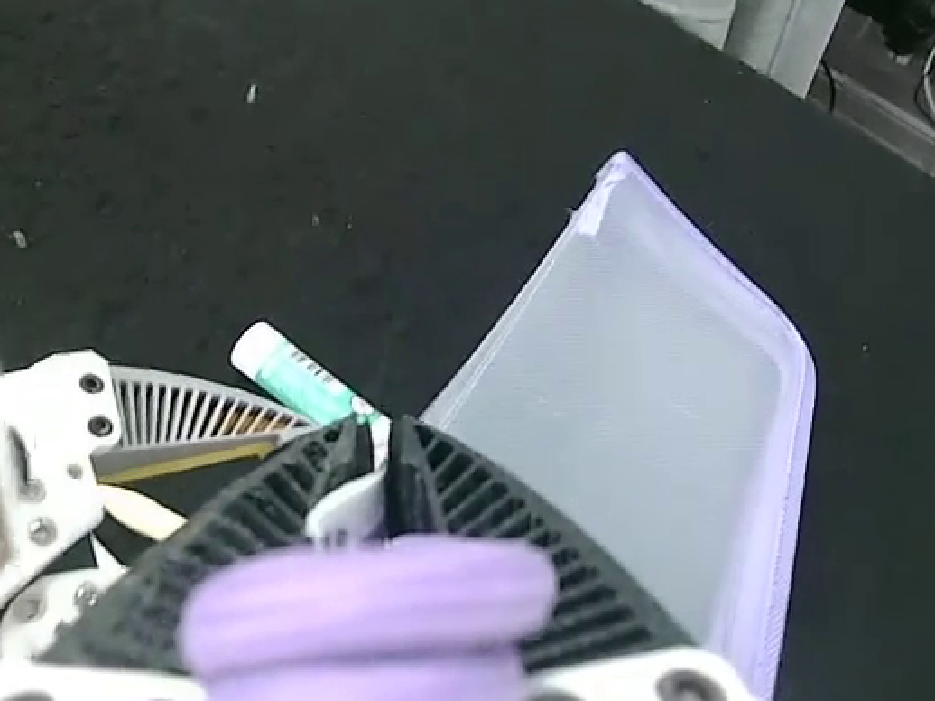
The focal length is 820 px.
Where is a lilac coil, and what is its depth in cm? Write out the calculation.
Pixel: (296, 640)
Endpoints: (179, 637), (522, 637)
Apparent size = 522 − 179 = 343 px
True size ≈ 3.4 cm
Distance from the camera = focal length × true size / apparent size = 820 × 3.4 / 343 = 8.1 cm
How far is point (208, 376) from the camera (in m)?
0.321
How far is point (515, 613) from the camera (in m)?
0.084
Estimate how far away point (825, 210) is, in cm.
38.4
